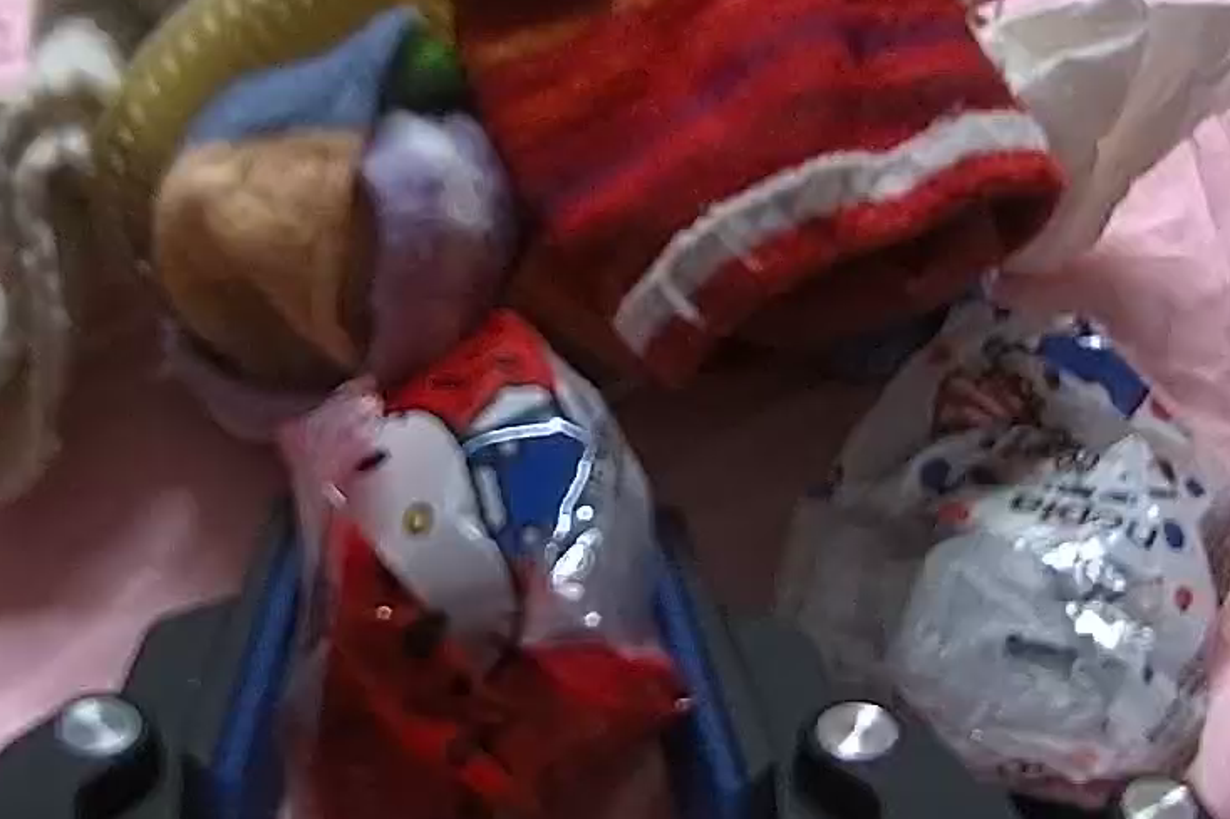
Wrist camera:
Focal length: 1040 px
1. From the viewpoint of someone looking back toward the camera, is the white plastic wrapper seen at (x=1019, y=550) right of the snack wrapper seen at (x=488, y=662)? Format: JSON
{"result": "no"}
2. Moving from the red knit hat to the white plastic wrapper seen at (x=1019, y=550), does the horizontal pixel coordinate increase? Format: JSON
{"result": "yes"}
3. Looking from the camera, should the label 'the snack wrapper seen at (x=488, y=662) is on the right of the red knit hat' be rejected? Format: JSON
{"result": "yes"}
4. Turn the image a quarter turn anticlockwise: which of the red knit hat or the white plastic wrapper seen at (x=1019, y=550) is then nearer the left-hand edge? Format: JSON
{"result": "the red knit hat"}
